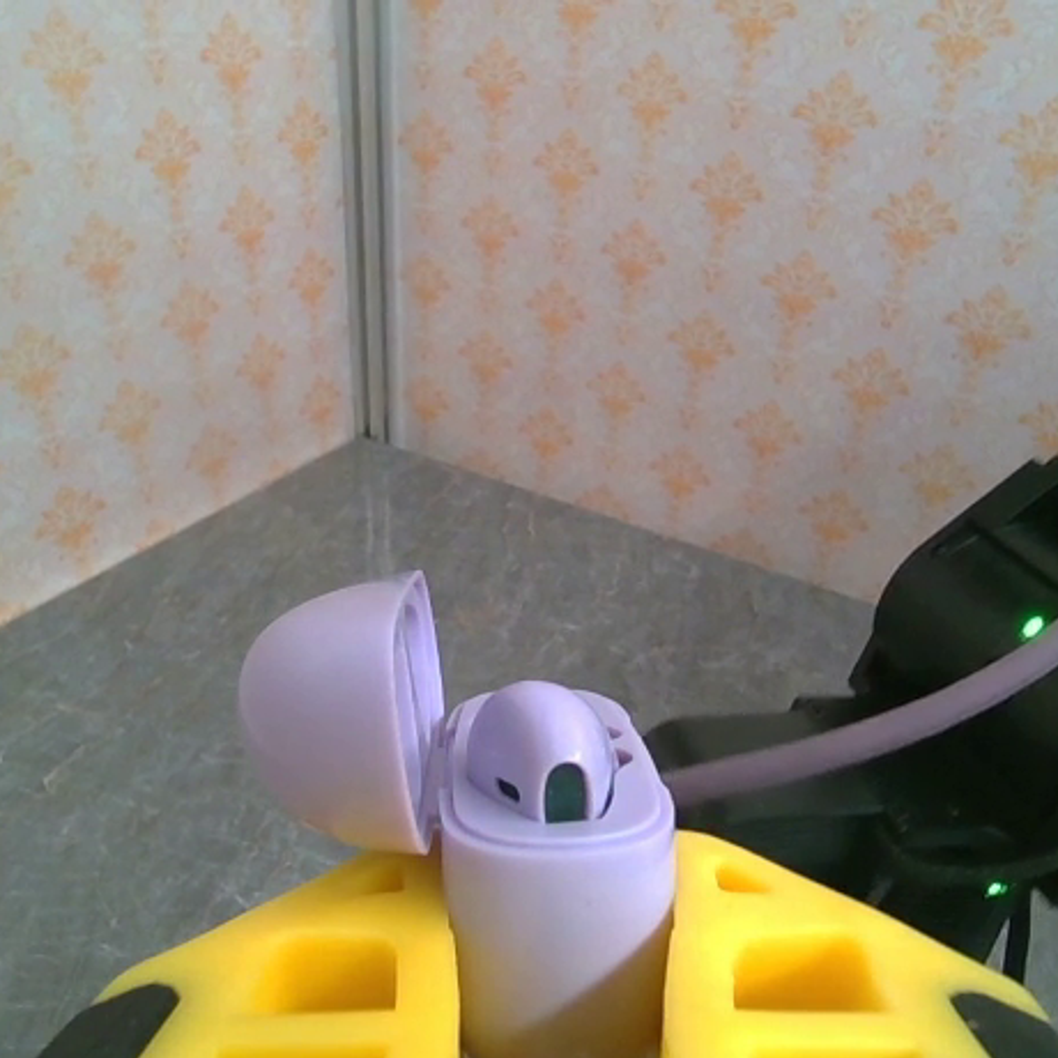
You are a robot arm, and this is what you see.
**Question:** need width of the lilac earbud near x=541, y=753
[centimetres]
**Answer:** 1.3cm.

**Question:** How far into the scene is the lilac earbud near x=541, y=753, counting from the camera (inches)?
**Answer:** 2.8in.

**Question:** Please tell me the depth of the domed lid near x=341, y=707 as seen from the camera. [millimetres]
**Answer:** 70mm.

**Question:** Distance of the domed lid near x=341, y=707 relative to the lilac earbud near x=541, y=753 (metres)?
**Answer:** 0.016m.

